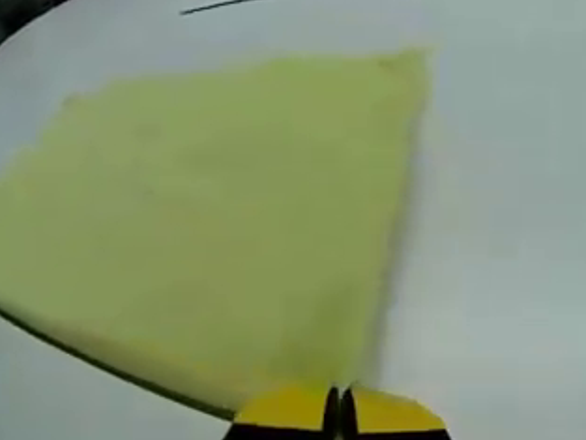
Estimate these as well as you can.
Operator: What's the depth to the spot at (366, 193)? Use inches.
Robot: About 6.6 in
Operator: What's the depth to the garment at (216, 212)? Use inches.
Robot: About 7.3 in
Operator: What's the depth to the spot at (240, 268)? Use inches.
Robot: About 6.3 in
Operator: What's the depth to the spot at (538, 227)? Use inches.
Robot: About 5.6 in
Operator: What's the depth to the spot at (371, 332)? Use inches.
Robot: About 5.4 in
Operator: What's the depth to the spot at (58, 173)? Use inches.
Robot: About 10.2 in
